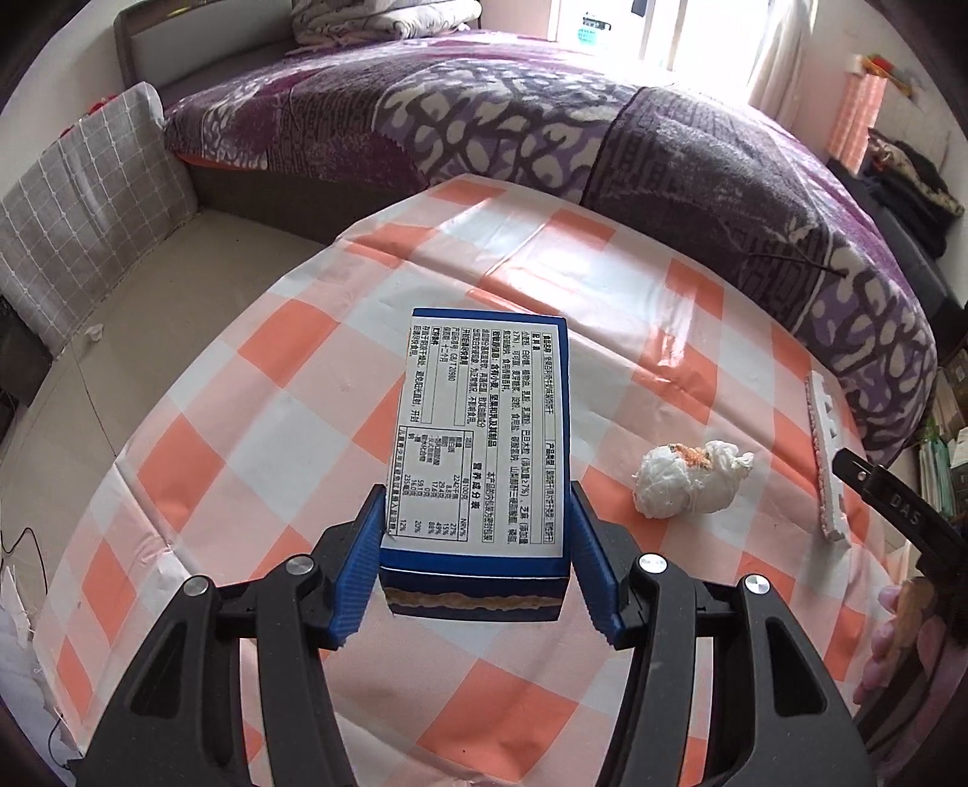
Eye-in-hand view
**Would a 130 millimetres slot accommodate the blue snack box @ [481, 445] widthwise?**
yes

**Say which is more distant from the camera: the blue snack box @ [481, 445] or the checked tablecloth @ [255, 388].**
Between the blue snack box @ [481, 445] and the checked tablecloth @ [255, 388], the one lying at greater depth is the checked tablecloth.

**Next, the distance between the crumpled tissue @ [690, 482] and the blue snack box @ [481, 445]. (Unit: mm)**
Straight-line distance, the crumpled tissue @ [690, 482] to the blue snack box @ [481, 445]: 111 millimetres.

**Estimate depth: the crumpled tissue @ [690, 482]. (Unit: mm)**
The crumpled tissue @ [690, 482] appears at a camera distance of 153 millimetres.

